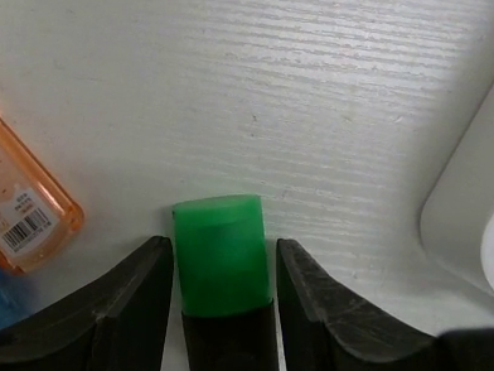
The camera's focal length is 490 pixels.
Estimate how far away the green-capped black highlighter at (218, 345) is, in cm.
14.5
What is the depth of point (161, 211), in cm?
15.1
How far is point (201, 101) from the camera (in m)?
0.148
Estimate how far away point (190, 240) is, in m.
0.137
